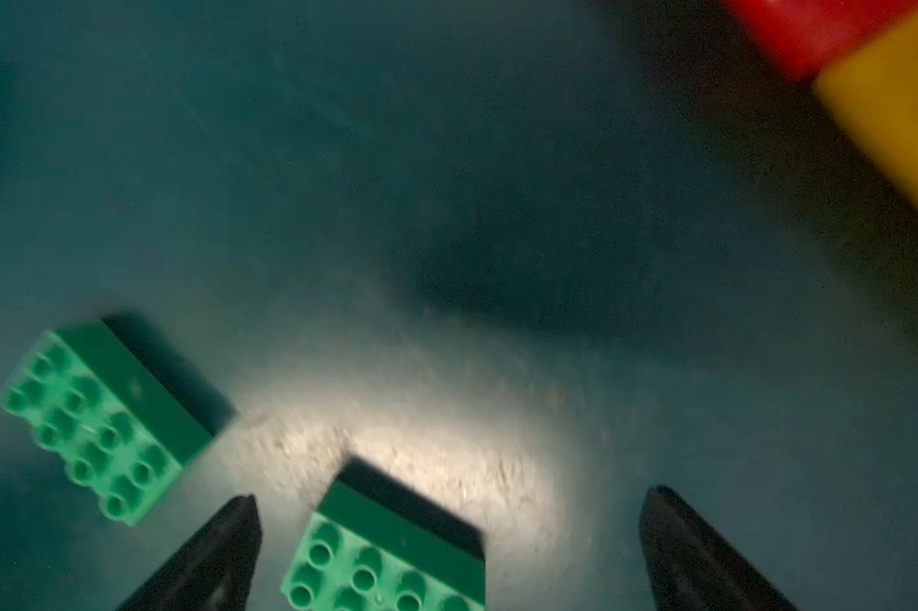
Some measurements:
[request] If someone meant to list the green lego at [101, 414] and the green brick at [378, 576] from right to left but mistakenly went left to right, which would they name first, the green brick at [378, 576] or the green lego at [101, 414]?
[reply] the green lego
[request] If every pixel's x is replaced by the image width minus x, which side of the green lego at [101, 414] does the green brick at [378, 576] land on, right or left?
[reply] left
